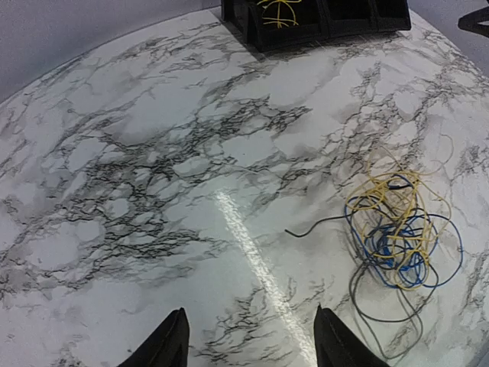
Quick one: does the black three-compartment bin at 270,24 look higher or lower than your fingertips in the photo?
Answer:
higher
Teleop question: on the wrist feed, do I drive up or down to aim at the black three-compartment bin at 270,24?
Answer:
up
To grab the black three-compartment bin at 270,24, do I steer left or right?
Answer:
right
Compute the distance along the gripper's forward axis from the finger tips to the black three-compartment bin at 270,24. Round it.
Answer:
33cm
